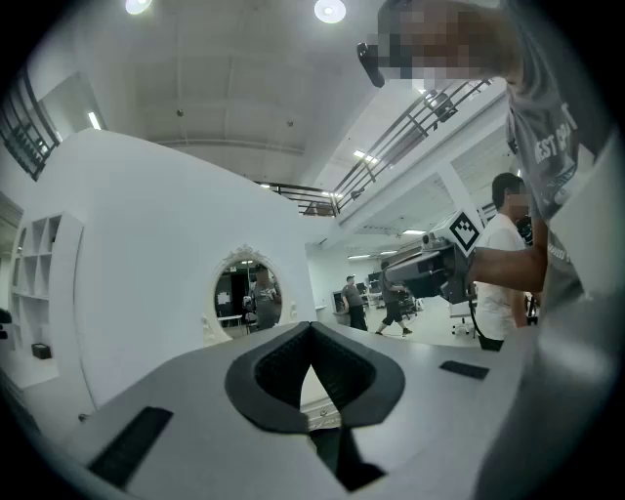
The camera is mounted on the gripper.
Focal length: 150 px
the surface at (375, 262) to the surface at (367, 139) dist	4.11 meters
the surface at (286, 244) to the surface at (247, 170) dist	5.01 meters
the surface at (406, 322) to the surface at (329, 113) dist	5.95 meters
